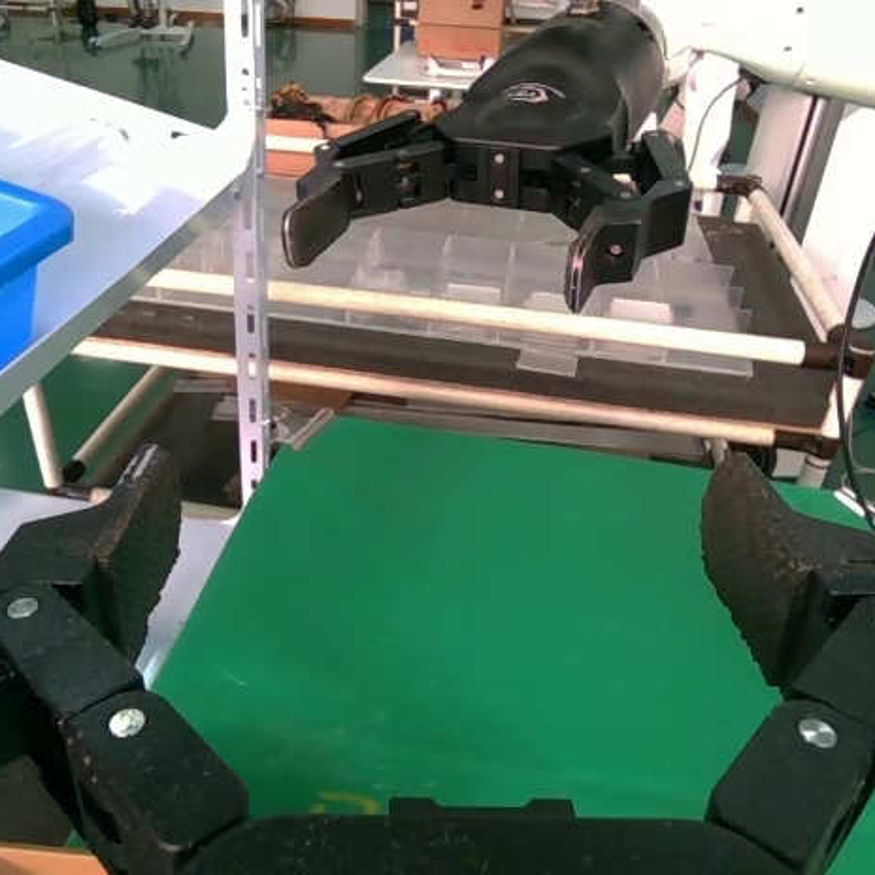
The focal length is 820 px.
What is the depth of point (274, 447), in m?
0.841
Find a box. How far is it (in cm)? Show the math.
Position in the image: (457, 12)
Opposite edges: (417, 24), (504, 24)
Span in the image = 504 - 417 = 87 px
Real span ≈ 28.7 cm
Distance from the camera = focal length * real span / span in the image = 820 * 28.7 / 87 = 270.5 cm
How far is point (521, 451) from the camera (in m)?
0.789
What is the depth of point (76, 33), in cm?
528.1
